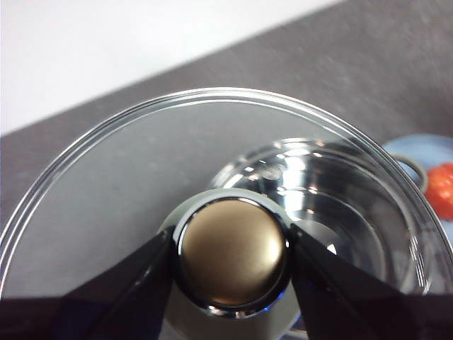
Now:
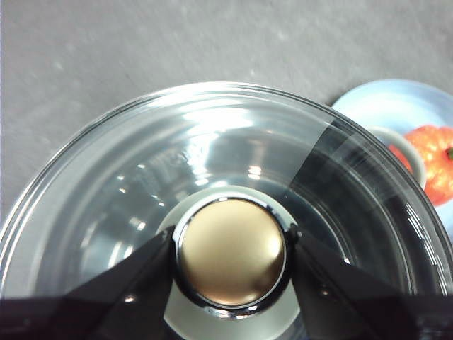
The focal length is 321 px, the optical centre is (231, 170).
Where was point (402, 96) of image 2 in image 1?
[434, 147]
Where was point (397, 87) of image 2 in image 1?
[429, 140]
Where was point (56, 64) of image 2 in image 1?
[189, 128]
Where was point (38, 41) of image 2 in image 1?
[178, 115]
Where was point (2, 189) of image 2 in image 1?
[155, 198]
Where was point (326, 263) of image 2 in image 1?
on the gripper
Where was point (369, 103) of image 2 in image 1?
[407, 151]
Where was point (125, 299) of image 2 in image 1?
on the gripper
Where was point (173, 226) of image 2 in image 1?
on the gripper
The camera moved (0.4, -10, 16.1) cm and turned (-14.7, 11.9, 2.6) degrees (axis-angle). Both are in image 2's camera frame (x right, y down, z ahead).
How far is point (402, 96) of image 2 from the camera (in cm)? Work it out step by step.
Same point in image 1: (434, 147)
Lens distortion: small
Without the rotation = (434, 147) rotated by (14.7, -11.9, -2.6) degrees = (355, 60)
Shift in x = 355 − 402 = -47 px
Pixels from centre = 355 − 231 = 124 px
Depth = (focal length × move right − pixels from centre × move ahead) / shift = (321 × 0.4 − 124 × 16.1) / (-47) = (128.4 − 1996.4) / (-47) = -1868 / (-47) = 39.7 cm
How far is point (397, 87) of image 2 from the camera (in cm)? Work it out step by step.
Same point in image 1: (429, 140)
Lens distortion: small
Without the rotation = (429, 140) rotated by (14.7, -11.9, -2.6) degrees = (351, 53)
Shift in x = 351 − 397 = -46 px
Pixels from centre = 351 − 231 = 120 px
Depth = (focal length × move right − pixels from centre × move ahead) / shift = (321 × 0.4 − 120 × 16.1) / (-46) = (128.4 − 1932) / (-46) = -1803.6 / (-46) = 39.2 cm
